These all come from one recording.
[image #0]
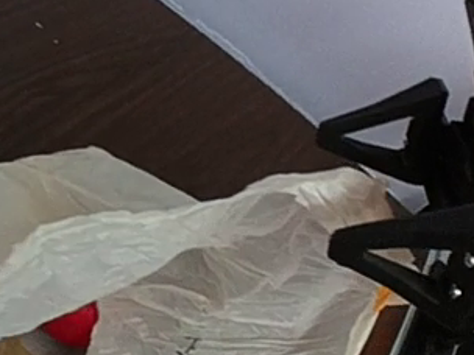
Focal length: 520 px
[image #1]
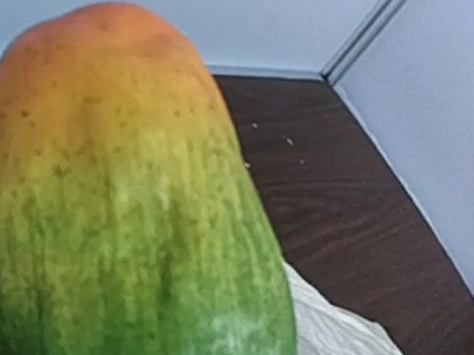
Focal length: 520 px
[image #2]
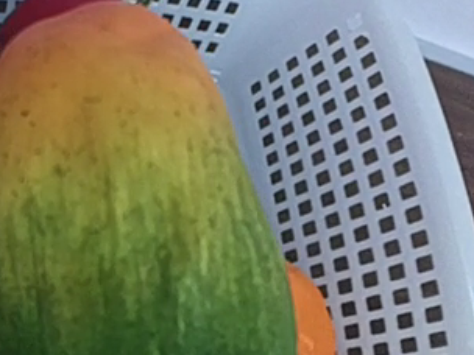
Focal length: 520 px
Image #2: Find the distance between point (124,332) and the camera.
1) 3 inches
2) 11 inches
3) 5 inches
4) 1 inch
1
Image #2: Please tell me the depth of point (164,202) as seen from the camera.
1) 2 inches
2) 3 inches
2
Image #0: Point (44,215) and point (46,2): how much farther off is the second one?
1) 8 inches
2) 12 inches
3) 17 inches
2
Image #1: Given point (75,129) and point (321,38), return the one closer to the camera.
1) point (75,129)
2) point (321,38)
1
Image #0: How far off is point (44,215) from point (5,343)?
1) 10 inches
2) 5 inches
2
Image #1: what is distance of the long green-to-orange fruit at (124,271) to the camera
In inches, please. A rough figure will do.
3 inches
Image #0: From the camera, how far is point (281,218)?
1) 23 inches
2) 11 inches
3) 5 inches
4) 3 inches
2
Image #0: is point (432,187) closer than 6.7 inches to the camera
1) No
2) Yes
1
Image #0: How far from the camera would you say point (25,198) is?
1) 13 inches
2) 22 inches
1
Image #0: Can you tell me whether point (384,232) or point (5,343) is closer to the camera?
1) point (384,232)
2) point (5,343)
1
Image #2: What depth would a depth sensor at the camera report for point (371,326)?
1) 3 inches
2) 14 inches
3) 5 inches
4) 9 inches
4
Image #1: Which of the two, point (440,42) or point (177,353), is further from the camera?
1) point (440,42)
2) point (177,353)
1
